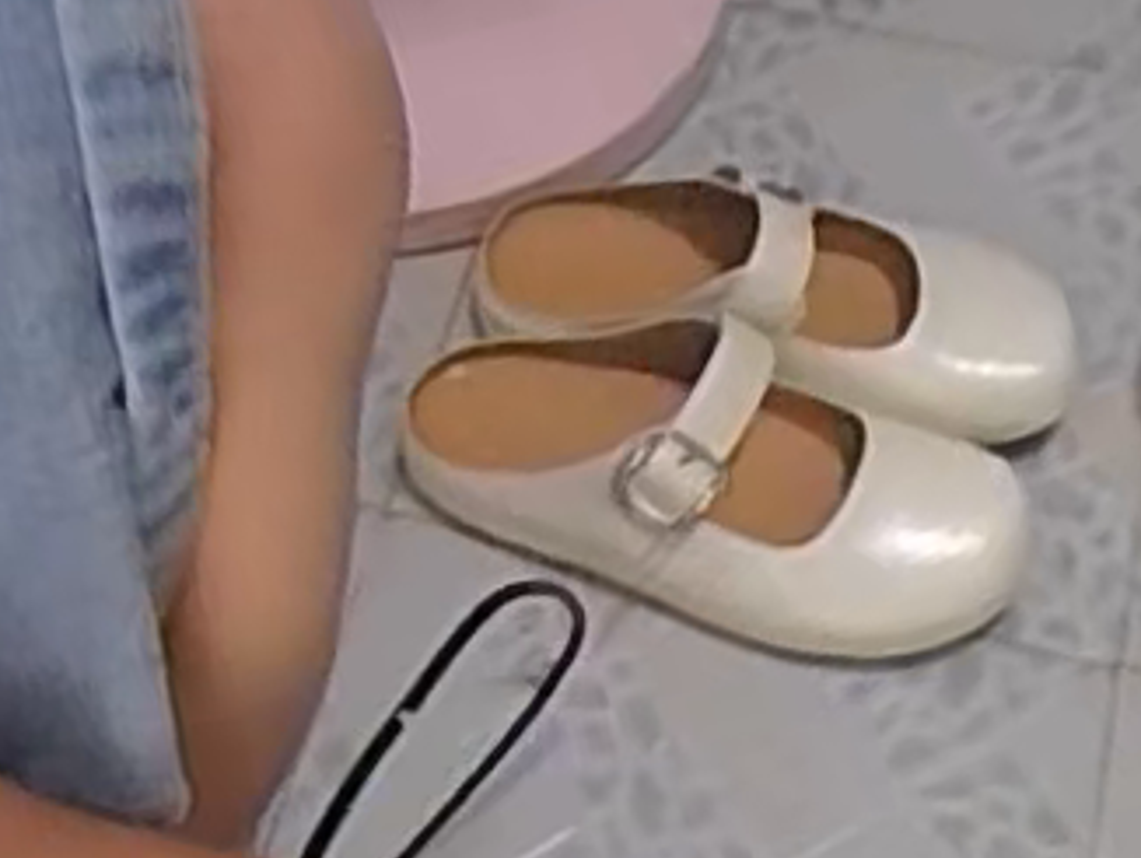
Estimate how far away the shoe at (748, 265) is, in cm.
81.0
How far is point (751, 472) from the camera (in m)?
0.723
